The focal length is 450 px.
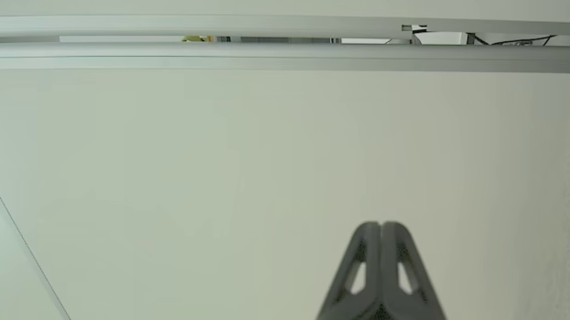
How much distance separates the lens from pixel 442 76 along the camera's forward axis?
646mm

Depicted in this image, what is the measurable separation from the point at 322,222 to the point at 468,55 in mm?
388

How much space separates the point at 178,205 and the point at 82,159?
0.558 ft

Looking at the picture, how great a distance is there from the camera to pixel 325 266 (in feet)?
2.90

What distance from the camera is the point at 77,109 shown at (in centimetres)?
80.5

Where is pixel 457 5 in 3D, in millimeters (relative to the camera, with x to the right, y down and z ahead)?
(229, -209, 595)

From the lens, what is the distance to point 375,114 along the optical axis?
0.70m

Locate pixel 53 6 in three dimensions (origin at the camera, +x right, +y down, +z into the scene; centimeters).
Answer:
(-31.8, -21.2, 73.5)

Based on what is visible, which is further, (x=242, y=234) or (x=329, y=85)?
(x=242, y=234)

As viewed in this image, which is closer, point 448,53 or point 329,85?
point 448,53

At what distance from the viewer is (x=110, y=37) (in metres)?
0.74

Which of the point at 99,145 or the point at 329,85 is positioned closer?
the point at 329,85

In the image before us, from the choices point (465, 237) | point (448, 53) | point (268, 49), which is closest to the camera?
point (448, 53)

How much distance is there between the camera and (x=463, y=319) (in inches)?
35.14

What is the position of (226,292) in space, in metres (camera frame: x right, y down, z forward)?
(-0.123, 0.279, 0.974)

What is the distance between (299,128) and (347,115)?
8.1 centimetres

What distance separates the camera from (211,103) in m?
0.75

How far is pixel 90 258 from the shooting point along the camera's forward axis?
3.222 feet

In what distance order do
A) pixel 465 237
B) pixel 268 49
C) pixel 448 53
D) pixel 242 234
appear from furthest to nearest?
pixel 242 234, pixel 465 237, pixel 268 49, pixel 448 53

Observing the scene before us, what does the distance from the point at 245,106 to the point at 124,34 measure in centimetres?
19.3

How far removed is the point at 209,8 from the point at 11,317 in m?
0.89

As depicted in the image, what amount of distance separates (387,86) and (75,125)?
0.51 m

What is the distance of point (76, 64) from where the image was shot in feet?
2.48
